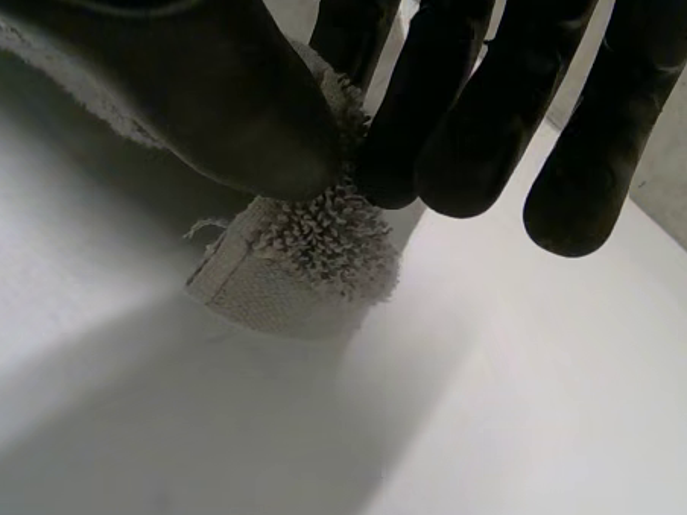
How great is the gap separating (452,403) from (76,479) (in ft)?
0.460

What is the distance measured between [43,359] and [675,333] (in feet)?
1.417

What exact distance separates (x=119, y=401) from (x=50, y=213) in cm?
6.8

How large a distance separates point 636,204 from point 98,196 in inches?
22.78

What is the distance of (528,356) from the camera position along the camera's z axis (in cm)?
29.6

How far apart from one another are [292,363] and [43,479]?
8.1cm

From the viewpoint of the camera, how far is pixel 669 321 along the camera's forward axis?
0.448 m

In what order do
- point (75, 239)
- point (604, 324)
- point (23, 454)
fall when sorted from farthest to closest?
point (604, 324), point (75, 239), point (23, 454)

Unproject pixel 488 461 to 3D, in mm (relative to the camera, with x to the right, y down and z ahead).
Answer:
(56, 79, 228)

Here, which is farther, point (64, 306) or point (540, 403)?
point (540, 403)

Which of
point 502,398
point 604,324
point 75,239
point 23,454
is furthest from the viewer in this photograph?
point 604,324

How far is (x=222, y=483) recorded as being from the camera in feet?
0.552

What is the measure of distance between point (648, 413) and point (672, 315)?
0.167 metres

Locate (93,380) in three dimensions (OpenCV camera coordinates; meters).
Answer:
(-0.069, 0.034, 0.169)

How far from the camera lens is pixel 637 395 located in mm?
336

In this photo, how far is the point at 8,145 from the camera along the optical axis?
0.208 meters

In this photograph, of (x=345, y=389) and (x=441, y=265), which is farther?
(x=441, y=265)

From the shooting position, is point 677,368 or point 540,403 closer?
point 540,403

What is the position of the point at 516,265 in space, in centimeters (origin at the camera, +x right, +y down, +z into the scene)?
(10.7, 0.5, 36.5)

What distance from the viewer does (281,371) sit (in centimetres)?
20.0

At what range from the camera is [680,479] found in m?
0.301

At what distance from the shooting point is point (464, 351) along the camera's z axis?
10.56 inches

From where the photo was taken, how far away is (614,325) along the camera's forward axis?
384 mm
